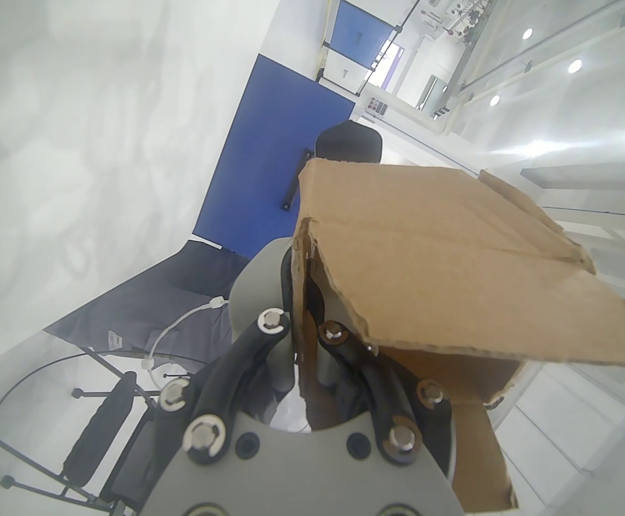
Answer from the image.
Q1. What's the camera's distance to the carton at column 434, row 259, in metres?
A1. 0.09 metres.

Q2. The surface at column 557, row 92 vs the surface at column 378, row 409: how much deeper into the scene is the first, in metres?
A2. 4.21 metres.

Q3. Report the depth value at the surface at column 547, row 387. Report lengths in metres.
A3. 4.30 metres.

